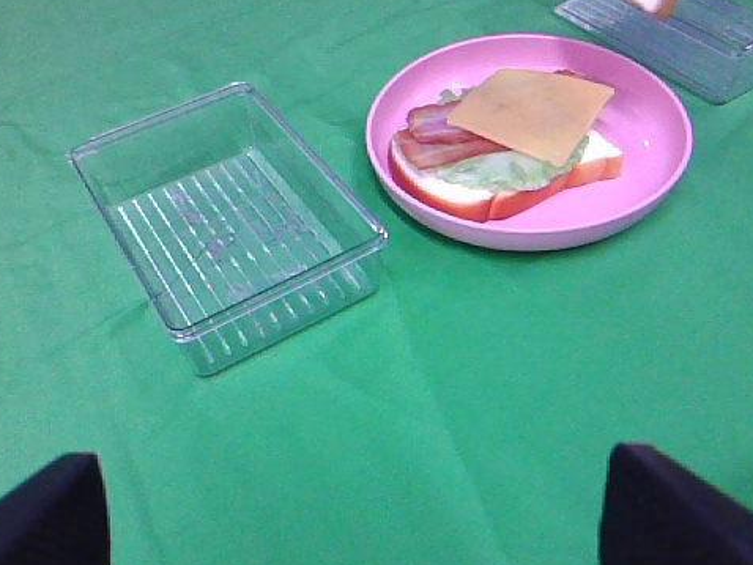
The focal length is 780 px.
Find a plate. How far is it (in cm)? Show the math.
Pixel: (643, 117)
Edge pixels: (367, 141), (692, 141)
Size in the image = 692 - 367 = 325 px
True size ≈ 20.7 cm
Depth = focal length · true size / size in the image = 780 · 20.7 / 325 = 49.7 cm
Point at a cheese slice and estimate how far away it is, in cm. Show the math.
Pixel: (537, 114)
Edge pixels: (476, 86), (589, 128)
Size in the image = √((589 - 476)² + (128 - 86)²) = 121 px
True size ≈ 8.5 cm
Depth = focal length · true size / size in the image = 780 · 8.5 / 121 = 54.8 cm
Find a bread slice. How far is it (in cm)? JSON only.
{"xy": [600, 161], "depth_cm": 50.4}
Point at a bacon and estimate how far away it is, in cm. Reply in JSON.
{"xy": [422, 153], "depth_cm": 50.3}
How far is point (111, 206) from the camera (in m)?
0.539
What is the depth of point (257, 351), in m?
0.445
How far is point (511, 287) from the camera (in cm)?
46.5
